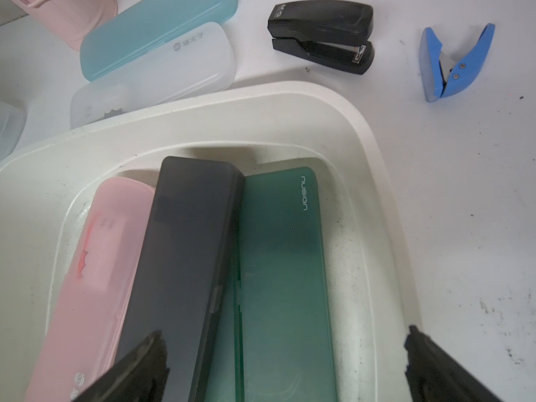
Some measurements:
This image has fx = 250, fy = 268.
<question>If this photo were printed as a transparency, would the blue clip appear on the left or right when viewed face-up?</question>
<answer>Right.</answer>
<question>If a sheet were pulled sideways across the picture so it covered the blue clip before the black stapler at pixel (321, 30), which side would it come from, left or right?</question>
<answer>Right.</answer>
